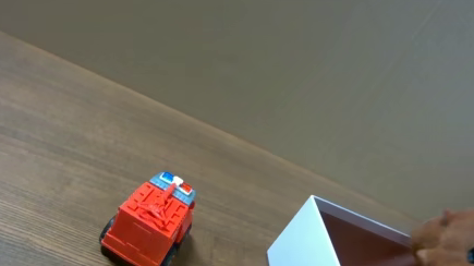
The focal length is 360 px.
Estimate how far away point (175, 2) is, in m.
0.523
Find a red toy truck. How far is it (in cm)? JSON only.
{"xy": [145, 231], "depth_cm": 27.0}
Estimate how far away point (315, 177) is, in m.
0.653
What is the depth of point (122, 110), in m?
0.527
